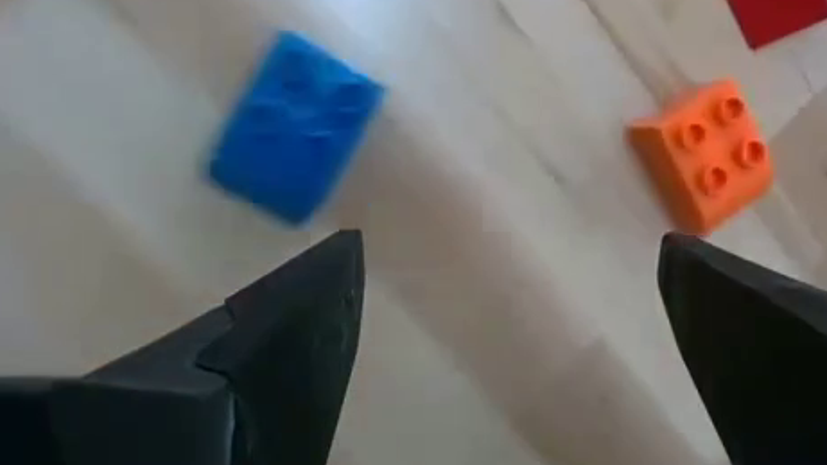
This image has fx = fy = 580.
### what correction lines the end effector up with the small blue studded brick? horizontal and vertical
left: 5.6 centimetres / up: 1.0 centimetres

